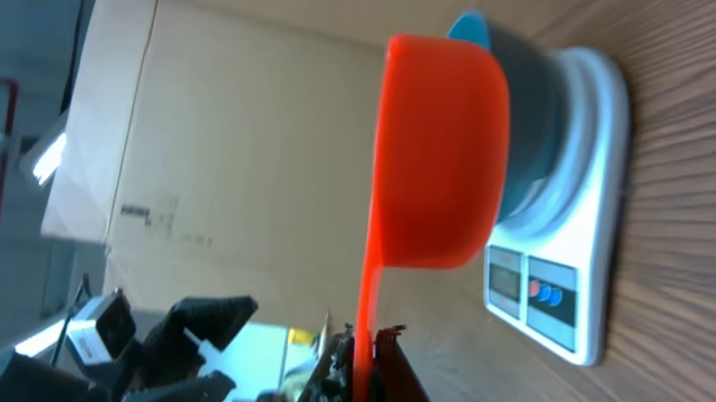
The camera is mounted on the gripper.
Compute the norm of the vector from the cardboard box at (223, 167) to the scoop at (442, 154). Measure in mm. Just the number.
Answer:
1082
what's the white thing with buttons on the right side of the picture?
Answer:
it's a digital scale.
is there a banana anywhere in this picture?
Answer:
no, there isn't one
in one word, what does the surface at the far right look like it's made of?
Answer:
wood
